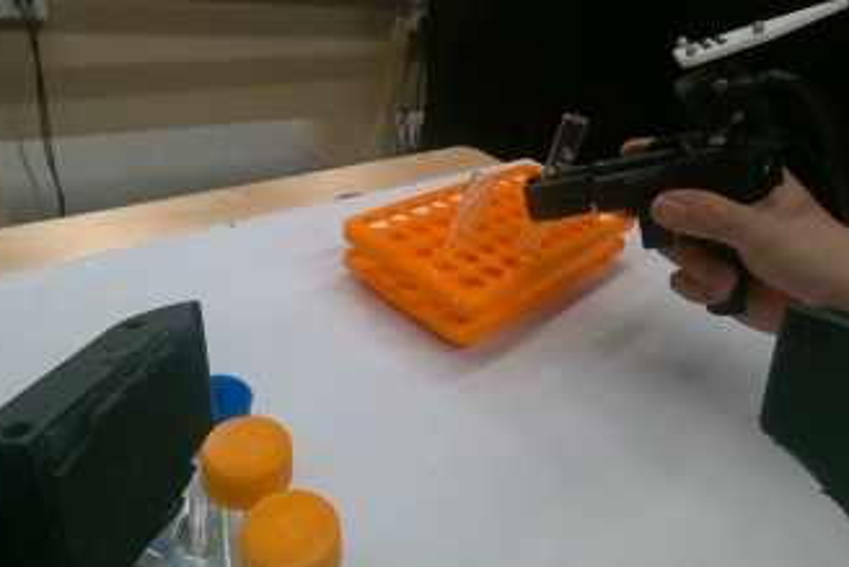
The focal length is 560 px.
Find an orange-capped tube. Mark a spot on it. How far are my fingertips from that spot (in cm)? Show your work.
Where the fingertips would meet: pixel (476, 320), depth ~ 11.2 cm
Orange-capped tube: pixel (291, 550), depth ~ 11.0 cm
Ahead = object depth - fingertip depth = 11.0 - 11.2 = -0.2 cm
Right of the fingertips ~ -3.6 cm
Down from the fingertips ~ 4.5 cm
Distance = sqrt(ahead**2 + right**2 + down**2) = sqrt((-0.2)**2 + (-3.6)**2 + 4.5**2) = 5.8 cm
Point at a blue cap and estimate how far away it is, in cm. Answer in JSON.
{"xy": [231, 389], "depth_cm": 14.9}
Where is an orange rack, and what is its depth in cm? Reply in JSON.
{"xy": [469, 286], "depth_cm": 36.6}
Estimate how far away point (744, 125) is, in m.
0.29
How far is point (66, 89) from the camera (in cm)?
132.5
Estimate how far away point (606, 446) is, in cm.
32.6
